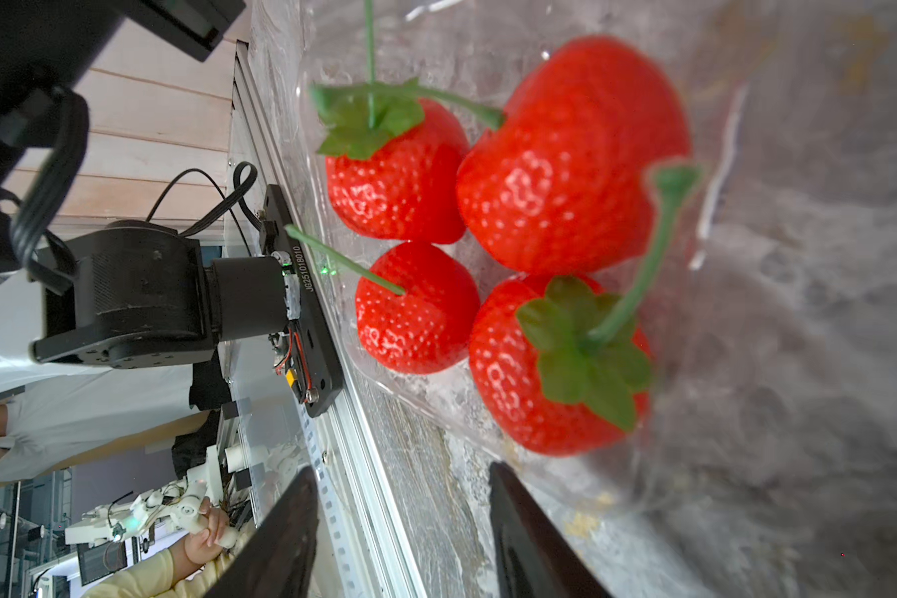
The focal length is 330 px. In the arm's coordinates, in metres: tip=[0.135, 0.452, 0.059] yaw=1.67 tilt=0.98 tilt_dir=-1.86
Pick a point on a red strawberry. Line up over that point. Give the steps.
Red strawberry: pixel (557, 213)
Spot straight below the gripper: (509, 434)
Error right in the image ≈ 0.038 m
Error up in the image ≈ 0.069 m
Image right, in the arm's axes = (cos(yaw), sin(yaw)) = (cos(1.67), sin(1.67)) = (-0.099, 0.995)
Image up, in the arm's axes = (-sin(yaw), cos(yaw)) = (-0.995, -0.099)
Move = error right * image right + error up * image up = 0.038 * (-0.099, 0.995) + 0.069 * (-0.995, -0.099) = (-0.072, 0.031) m
New position = tip + move = (0.135, 0.452) + (-0.072, 0.031) = (0.063, 0.483) m
Distance to move = sqrt((-0.072)^2 + 0.031^2) = 0.078 m
Lined up before the move (within 0.02 m)? 0.078 >= 0.02, so no
